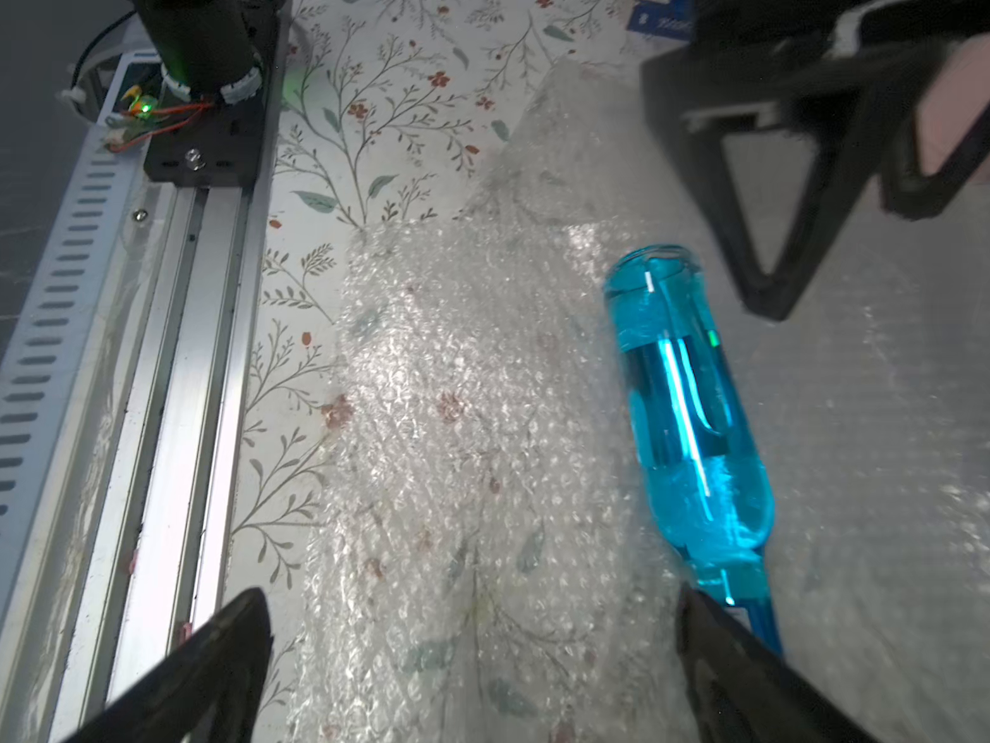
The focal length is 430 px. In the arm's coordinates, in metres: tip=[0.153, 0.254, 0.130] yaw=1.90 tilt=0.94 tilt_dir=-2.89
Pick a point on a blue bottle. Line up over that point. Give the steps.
Blue bottle: pixel (705, 475)
Going straight down, the gripper lands at: (451, 609)
Offset right in the image ≈ 0.106 m
Offset up in the image ≈ 0.050 m
Image right, in the arm's axes = (cos(yaw), sin(yaw)) = (cos(1.90), sin(1.90)) = (-0.323, 0.946)
Image up, in the arm's axes = (-sin(yaw), cos(yaw)) = (-0.946, -0.323)
Move = offset right * image right + offset up * image up = 0.106 * (-0.323, 0.946) + 0.050 * (-0.946, -0.323) = (-0.082, 0.084) m
New position = tip + move = (0.153, 0.254) + (-0.082, 0.084) = (0.071, 0.338) m
Distance to move = sqrt((-0.082)^2 + 0.084^2) = 0.117 m
Lined up before moving (within 0.02 m)? 0.117 >= 0.02, so no
